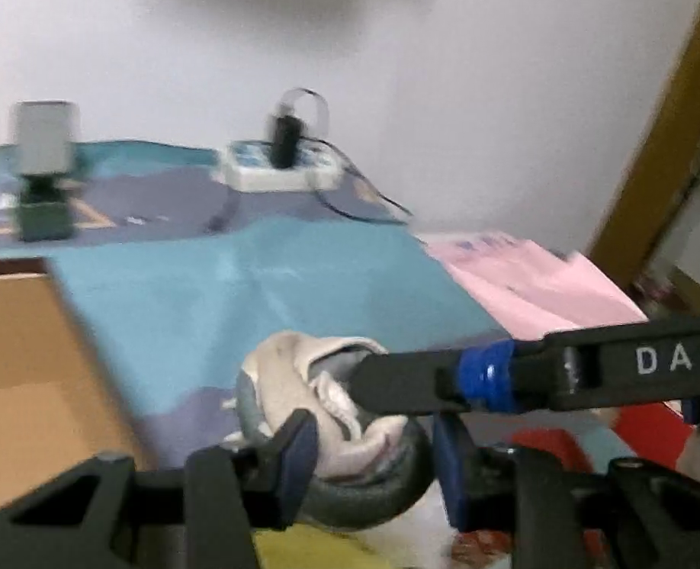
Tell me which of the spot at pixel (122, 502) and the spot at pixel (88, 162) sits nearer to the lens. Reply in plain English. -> The spot at pixel (122, 502) is nearer the lens.
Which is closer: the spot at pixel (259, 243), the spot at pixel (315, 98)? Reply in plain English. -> The spot at pixel (259, 243) is in front.
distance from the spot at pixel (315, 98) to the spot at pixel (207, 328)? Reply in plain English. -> They're about 464 mm apart.
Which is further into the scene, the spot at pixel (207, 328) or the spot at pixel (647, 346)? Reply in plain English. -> I think the spot at pixel (207, 328).
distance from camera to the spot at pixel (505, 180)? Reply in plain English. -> I'd say 1195 mm.
